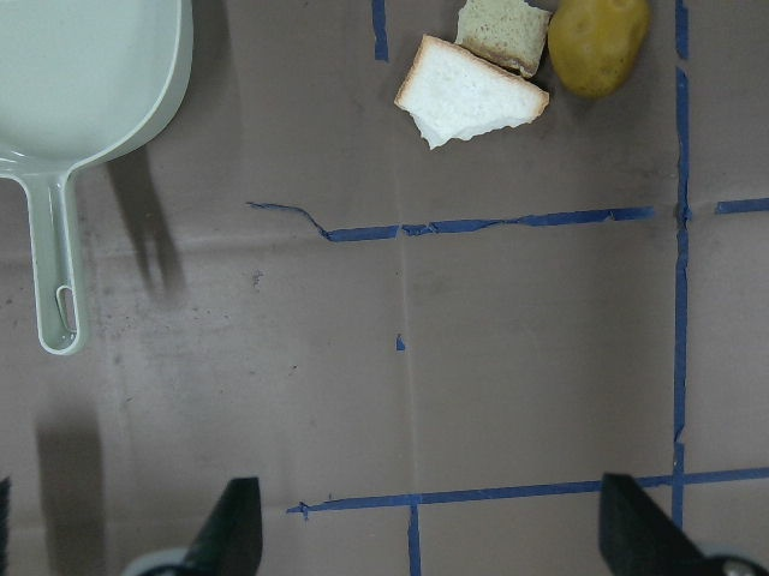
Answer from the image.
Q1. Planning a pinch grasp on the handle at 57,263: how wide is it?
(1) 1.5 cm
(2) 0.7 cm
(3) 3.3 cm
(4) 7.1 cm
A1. 3

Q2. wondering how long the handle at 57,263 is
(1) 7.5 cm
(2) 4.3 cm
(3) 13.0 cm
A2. 3

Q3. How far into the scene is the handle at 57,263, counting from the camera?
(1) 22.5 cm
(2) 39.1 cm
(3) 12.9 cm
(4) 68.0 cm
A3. 2

